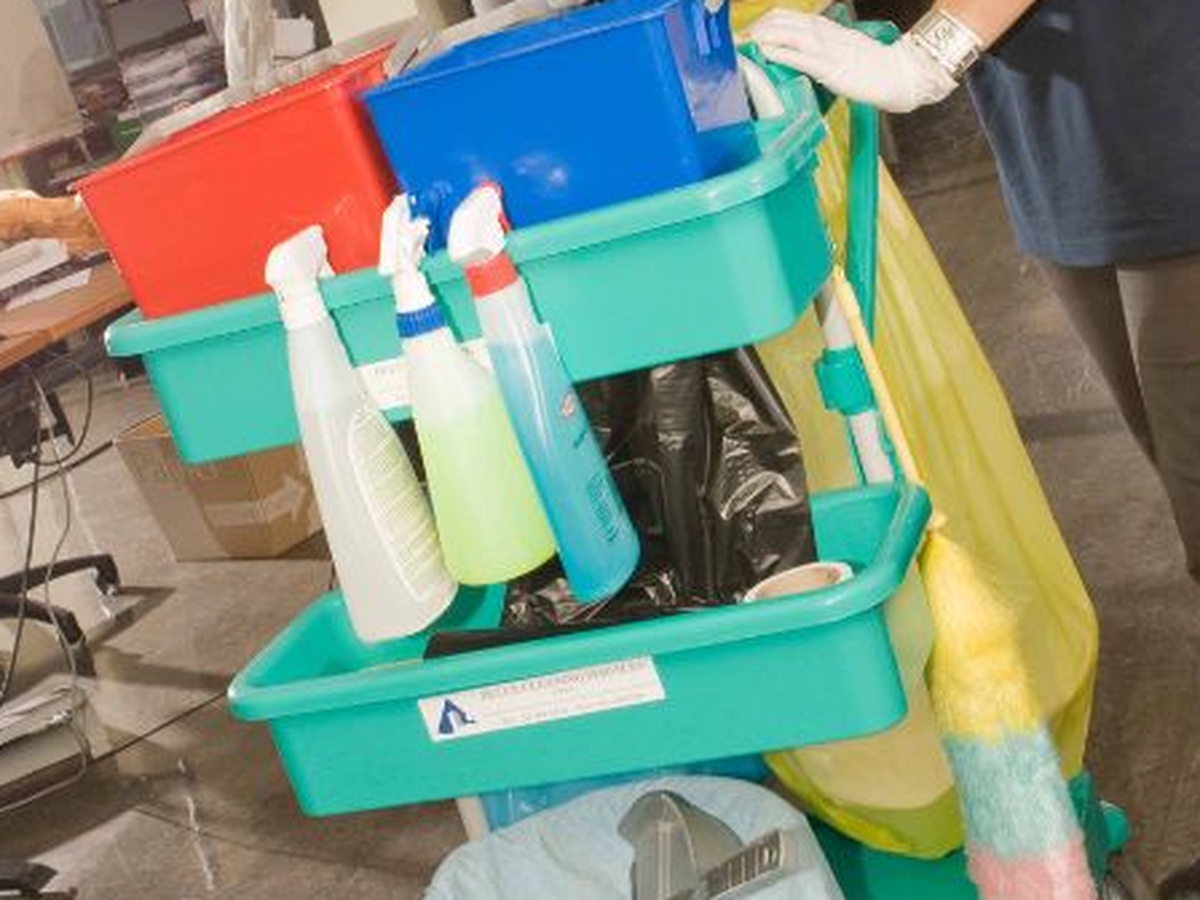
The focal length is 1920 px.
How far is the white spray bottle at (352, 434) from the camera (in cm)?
139.5
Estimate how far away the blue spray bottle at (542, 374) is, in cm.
133.2
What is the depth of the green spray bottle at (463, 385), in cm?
134.4
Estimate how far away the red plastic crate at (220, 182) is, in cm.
146.4
